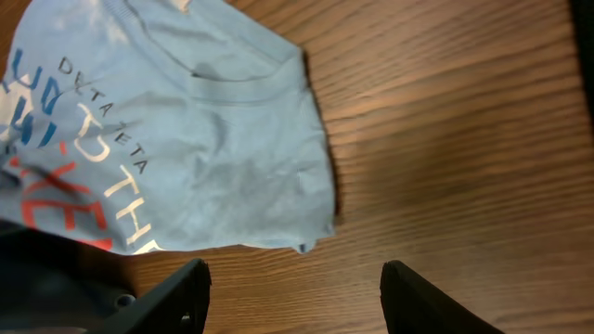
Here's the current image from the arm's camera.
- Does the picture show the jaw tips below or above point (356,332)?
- Above.
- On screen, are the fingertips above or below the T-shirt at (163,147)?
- Below.
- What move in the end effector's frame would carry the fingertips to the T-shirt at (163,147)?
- Left: 11.4 cm; down: 2.2 cm; forward: 17.0 cm.
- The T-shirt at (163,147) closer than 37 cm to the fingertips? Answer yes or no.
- Yes.
